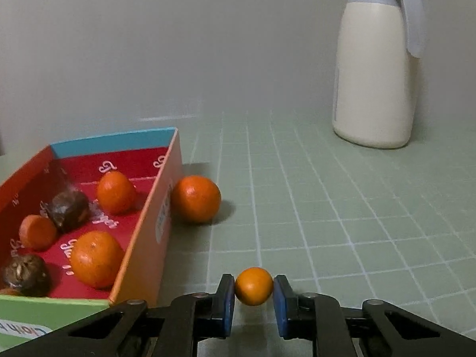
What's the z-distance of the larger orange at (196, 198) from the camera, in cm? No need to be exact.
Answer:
23 cm
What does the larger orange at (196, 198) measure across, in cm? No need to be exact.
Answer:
4 cm
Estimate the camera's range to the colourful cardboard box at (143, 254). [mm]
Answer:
157 mm
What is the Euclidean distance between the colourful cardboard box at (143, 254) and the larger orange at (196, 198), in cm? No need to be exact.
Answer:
9 cm
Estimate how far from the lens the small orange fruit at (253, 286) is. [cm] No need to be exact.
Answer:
14 cm
